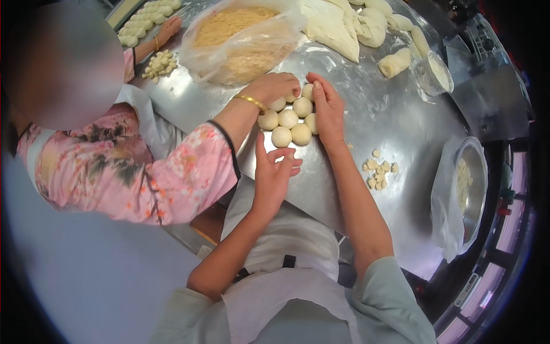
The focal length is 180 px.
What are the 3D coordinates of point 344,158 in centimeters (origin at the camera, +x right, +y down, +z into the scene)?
(14.1, -1.8, 32.3)

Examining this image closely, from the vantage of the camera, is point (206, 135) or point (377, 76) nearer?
point (206, 135)

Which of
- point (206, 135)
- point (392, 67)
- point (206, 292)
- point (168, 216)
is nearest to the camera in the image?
point (168, 216)

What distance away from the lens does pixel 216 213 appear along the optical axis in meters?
0.547

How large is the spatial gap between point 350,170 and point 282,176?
13.6cm

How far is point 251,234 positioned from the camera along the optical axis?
0.302m

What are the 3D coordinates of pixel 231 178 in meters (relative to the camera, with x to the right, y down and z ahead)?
(-0.058, 0.016, 0.248)

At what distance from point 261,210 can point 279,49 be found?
364 millimetres

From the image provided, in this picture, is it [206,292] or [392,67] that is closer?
[206,292]

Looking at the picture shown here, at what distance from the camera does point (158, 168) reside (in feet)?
0.545

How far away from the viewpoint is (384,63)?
0.368 metres

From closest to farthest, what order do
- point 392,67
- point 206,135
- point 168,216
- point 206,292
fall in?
point 168,216, point 206,135, point 206,292, point 392,67

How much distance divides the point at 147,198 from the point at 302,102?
335 mm

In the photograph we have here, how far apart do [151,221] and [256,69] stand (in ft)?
1.235

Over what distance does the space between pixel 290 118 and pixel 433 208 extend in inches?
19.16

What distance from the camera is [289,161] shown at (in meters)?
0.319

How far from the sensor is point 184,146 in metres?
0.188

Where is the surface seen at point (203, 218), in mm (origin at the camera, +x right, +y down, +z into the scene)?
(-231, 172, 543)

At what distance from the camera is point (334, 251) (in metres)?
0.490

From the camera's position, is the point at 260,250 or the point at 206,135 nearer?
the point at 206,135

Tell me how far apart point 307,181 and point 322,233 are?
0.710 feet

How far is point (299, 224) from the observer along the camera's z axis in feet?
1.627

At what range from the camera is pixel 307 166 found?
39.7cm
